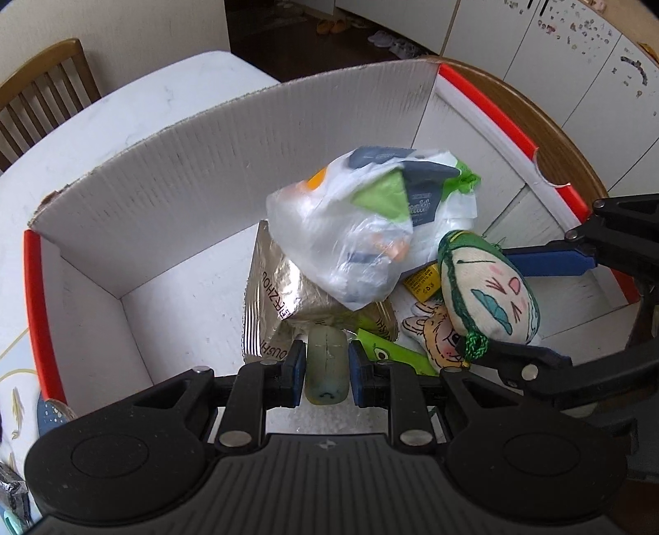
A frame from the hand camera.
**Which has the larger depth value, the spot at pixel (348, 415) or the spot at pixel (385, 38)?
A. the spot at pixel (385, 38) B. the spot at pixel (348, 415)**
A

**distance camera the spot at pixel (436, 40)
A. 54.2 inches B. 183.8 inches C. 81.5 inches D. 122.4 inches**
A

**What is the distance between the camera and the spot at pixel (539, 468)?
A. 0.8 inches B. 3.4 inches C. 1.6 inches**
C

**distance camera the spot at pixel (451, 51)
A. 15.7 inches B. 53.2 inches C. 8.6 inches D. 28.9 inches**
B

